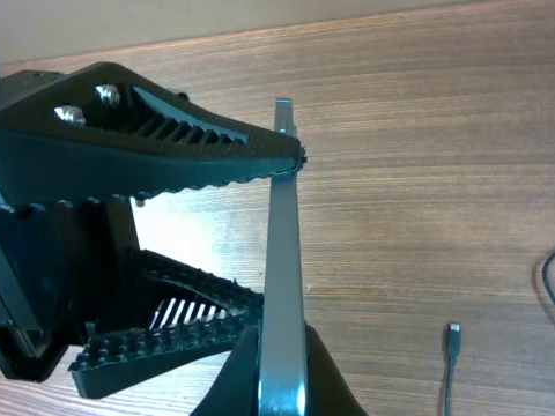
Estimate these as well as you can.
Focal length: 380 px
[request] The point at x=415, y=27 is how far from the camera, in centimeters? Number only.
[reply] 50.0
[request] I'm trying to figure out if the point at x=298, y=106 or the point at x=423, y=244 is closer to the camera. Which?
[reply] point at x=423, y=244
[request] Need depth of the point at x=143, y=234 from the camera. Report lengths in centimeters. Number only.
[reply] 49.9
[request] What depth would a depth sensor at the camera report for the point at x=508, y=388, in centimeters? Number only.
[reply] 35.8
